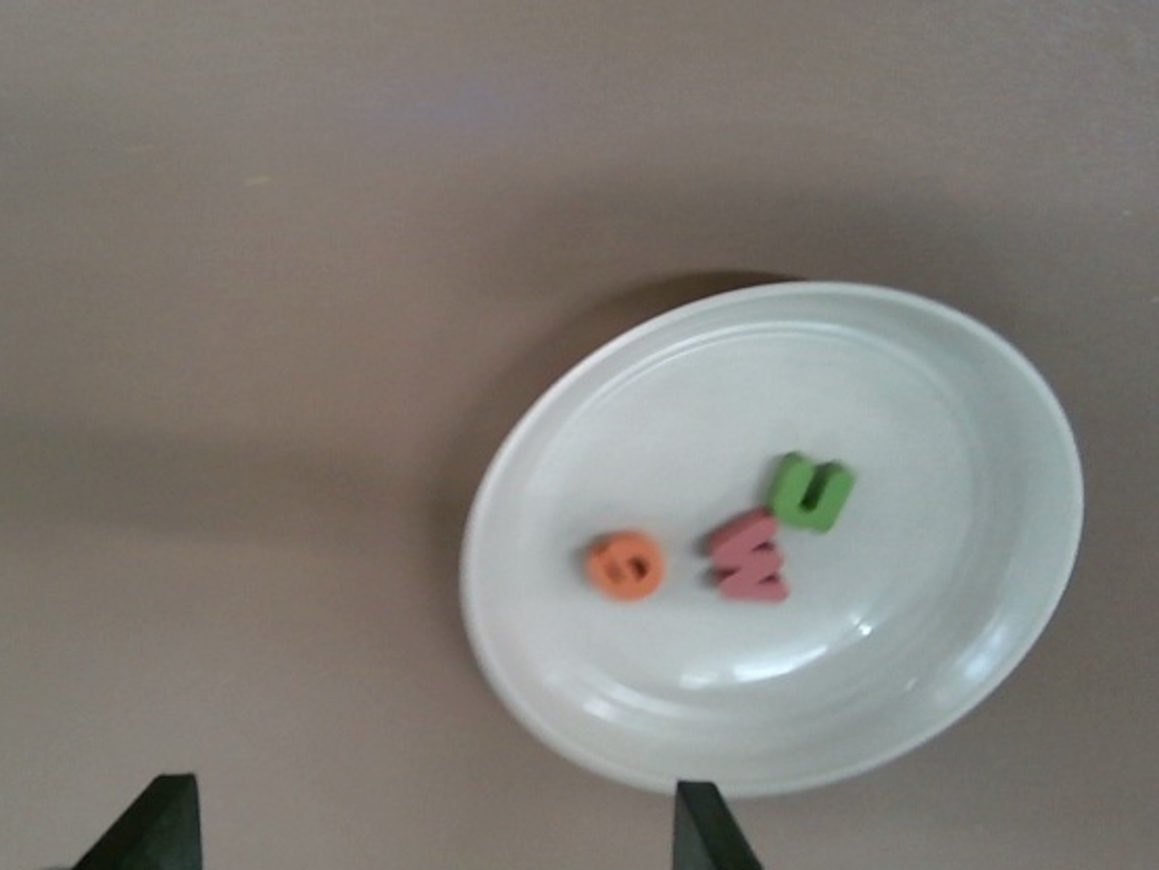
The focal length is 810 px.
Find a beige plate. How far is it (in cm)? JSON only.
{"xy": [545, 626], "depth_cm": 29.3}
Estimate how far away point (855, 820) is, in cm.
34.7
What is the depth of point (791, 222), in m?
0.237
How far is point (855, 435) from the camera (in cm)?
26.3
